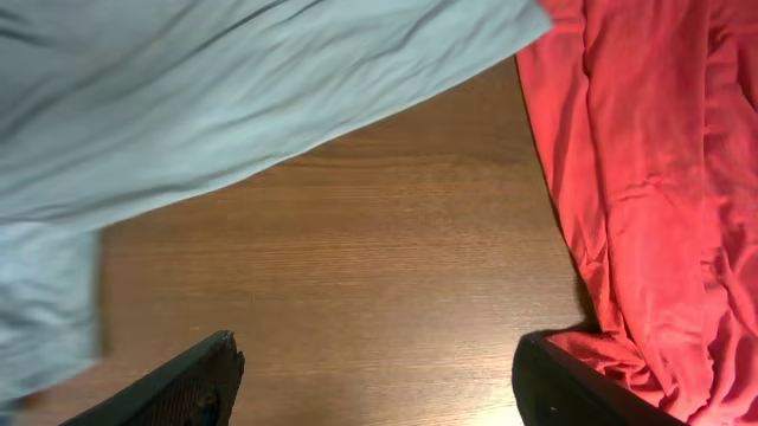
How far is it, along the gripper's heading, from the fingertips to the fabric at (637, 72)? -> It's 31.6 cm.
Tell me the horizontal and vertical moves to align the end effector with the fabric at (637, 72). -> Go 24.8 cm to the right and 4.2 cm up.
